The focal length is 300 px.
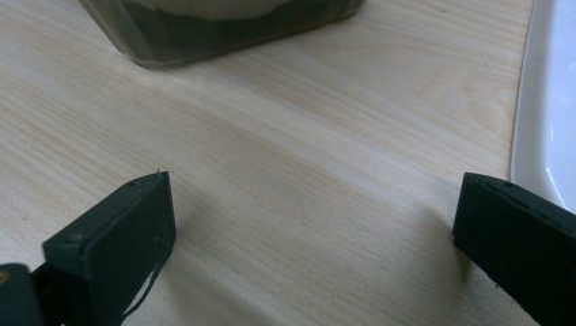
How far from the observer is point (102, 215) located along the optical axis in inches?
2.28

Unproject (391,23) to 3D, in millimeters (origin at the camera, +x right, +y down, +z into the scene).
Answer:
(51, -68, 145)

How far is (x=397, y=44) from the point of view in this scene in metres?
0.14

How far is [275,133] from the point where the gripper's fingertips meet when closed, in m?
0.02

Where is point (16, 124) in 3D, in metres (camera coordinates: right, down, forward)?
(-0.109, -0.015, 0.118)

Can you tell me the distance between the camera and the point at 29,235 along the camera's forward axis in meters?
0.10

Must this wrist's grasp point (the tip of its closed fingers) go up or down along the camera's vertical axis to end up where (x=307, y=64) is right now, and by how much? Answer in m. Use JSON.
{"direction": "up", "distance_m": 0.051}

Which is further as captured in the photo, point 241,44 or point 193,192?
point 241,44

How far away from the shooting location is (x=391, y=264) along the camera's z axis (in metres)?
0.09

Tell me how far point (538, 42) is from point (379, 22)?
7.3 centimetres

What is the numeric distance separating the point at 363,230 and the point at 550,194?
2.63 inches

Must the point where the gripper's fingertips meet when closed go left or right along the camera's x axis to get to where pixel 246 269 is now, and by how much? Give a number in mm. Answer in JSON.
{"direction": "left", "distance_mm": 22}

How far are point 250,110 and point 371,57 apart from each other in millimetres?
61

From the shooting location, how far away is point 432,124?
11.8 centimetres

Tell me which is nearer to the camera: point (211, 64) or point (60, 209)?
point (60, 209)

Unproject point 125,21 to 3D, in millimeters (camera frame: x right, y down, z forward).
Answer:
(-57, -50, 103)

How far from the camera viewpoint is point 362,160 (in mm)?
110

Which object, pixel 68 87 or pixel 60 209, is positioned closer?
pixel 60 209

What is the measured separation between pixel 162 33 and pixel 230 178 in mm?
60

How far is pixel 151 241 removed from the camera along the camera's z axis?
0.229ft

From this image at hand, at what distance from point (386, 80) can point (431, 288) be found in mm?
83

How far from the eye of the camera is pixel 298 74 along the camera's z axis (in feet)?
0.42

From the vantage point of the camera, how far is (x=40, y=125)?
118 mm

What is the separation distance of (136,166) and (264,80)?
2.44 inches

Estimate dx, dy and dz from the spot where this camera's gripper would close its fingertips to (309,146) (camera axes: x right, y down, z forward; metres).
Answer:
(-0.001, -0.013, 0.001)
